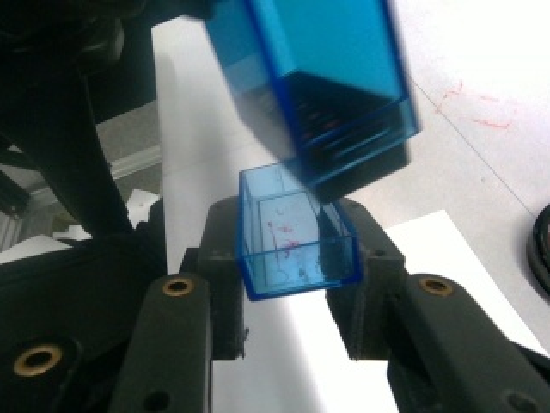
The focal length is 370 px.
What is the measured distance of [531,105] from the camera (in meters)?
0.236

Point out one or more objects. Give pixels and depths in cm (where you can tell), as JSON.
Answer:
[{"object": "faint red scrawl", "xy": [480, 107], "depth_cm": 24.5}, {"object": "small clear blue plastic cap", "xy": [298, 240]}]

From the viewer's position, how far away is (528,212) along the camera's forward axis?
0.646 ft

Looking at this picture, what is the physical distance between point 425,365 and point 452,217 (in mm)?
157

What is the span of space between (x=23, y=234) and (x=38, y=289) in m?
1.280

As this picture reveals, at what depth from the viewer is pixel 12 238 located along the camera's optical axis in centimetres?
125.8

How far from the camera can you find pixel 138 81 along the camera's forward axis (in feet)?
4.099

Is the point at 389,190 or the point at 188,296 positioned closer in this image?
the point at 188,296

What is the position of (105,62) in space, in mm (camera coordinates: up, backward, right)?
(120, -303, -142)

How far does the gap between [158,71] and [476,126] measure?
0.284m

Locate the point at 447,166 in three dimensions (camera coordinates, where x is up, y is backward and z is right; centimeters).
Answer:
(2.4, -22.4, 10.0)

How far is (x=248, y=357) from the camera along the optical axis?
0.184m

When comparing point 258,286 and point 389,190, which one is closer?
point 258,286

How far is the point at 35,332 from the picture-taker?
0.204 meters

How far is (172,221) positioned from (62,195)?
22.7 centimetres

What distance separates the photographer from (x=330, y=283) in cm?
7.7

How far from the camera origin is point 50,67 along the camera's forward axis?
27.2cm

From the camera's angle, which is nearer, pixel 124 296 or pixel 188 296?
pixel 188 296
